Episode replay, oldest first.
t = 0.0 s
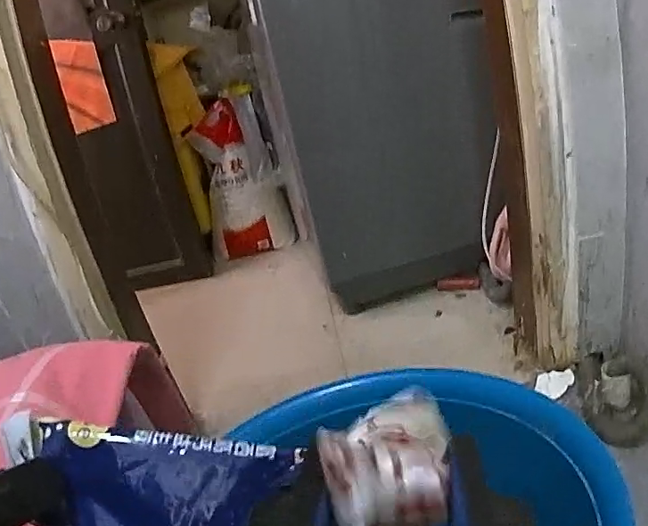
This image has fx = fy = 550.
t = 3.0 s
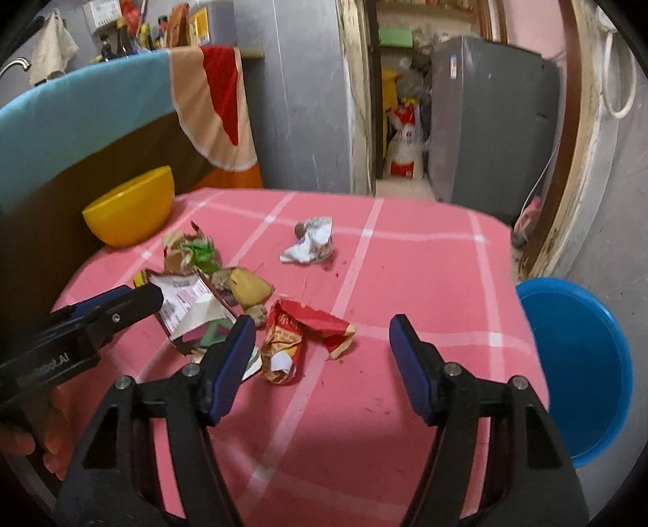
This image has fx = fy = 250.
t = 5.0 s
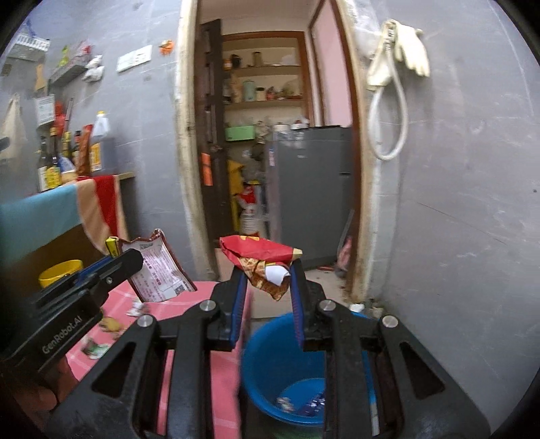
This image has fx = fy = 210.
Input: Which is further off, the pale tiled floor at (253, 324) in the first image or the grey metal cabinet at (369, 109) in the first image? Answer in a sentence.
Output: The pale tiled floor is further.
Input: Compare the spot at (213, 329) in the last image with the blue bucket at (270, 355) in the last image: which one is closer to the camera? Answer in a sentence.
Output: It looks like the spot at (213, 329) in the last image is nearer.
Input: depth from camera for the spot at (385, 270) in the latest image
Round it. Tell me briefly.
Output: About 3 ft from the camera.
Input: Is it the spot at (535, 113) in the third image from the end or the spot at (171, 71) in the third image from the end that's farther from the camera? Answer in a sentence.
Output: The spot at (171, 71) in the third image from the end is the more distant one.
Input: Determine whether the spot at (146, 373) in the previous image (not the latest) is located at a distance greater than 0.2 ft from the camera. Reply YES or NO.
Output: YES.
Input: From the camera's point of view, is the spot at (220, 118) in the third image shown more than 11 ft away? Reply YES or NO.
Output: NO.
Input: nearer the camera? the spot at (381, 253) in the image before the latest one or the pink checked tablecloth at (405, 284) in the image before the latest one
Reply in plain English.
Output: The pink checked tablecloth at (405, 284) in the image before the latest one, by the look of it.
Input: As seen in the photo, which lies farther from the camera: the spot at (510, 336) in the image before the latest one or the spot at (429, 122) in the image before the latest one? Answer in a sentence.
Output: I think the spot at (429, 122) in the image before the latest one.
